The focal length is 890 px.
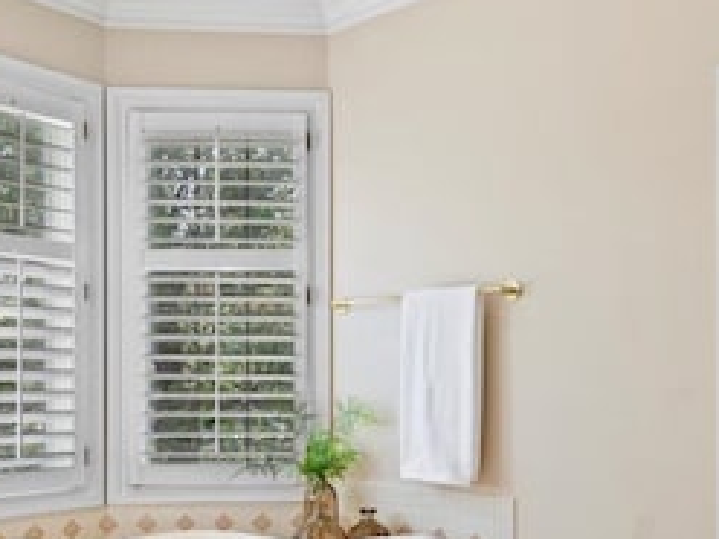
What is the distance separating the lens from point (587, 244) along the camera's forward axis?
2657 millimetres

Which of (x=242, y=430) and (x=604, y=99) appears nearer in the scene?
(x=604, y=99)

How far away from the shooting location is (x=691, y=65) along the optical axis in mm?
2525

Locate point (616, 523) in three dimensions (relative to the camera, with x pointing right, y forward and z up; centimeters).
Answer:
(74, 251, -73)

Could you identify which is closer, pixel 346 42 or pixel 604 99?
pixel 604 99

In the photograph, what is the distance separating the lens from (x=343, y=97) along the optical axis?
332 cm

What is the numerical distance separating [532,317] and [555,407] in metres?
0.28

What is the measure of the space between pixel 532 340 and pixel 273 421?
100 centimetres

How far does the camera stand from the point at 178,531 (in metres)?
3.04

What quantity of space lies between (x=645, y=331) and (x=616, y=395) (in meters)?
0.20

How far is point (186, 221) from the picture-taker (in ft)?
10.6

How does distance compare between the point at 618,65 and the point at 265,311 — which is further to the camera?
the point at 265,311

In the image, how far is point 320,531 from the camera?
9.53 feet

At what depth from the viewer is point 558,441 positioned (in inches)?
105

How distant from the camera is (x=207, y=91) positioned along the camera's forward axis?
330cm

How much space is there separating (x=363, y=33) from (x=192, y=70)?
631 mm

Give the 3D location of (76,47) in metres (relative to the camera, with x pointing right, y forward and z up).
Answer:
(-0.99, 3.20, 0.76)

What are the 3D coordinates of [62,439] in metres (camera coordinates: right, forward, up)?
(-1.02, 2.96, -0.58)

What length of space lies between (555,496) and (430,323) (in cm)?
67

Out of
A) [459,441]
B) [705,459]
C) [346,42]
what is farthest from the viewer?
[346,42]

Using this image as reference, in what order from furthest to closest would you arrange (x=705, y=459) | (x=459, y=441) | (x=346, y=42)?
(x=346, y=42) → (x=459, y=441) → (x=705, y=459)

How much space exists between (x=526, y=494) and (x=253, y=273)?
1.25m

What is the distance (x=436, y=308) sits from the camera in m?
2.89
